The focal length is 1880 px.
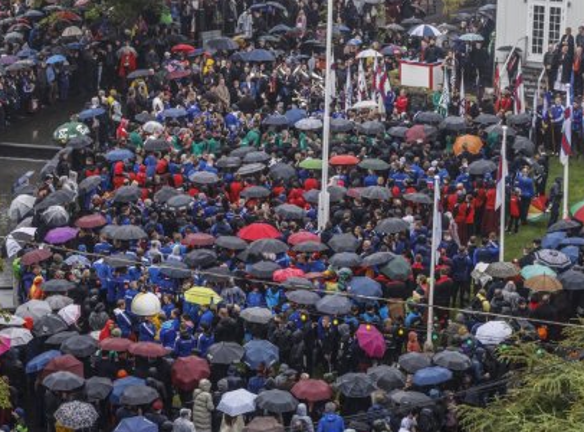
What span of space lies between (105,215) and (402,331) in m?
7.96

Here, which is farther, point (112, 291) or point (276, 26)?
point (276, 26)

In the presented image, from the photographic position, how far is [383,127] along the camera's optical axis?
42410mm

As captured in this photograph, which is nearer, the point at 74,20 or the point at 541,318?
the point at 541,318

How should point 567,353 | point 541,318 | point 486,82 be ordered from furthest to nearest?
point 486,82 → point 541,318 → point 567,353

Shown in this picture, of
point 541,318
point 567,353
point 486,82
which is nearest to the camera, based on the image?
point 567,353

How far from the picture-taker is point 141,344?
3043 centimetres

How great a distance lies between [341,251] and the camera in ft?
114

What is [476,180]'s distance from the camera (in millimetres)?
39088

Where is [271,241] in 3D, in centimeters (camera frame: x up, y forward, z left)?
(-46, 3470, 38)

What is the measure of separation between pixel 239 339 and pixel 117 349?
273 centimetres

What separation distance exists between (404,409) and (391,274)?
16.7 feet

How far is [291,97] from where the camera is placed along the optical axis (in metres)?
48.0

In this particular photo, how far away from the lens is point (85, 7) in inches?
2185

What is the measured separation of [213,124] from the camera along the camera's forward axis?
43469 millimetres

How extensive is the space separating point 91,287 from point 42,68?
59.1ft

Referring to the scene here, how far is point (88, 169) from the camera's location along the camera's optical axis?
4089 cm

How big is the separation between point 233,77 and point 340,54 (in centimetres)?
492

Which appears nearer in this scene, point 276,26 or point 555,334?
point 555,334

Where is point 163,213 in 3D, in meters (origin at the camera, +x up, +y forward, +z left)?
(0.04, 37.54, 2.57)

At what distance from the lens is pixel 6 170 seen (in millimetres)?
47641

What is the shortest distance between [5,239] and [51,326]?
653 cm

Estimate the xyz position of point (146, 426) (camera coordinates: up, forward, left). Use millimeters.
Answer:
(-3131, 28010, 2170)
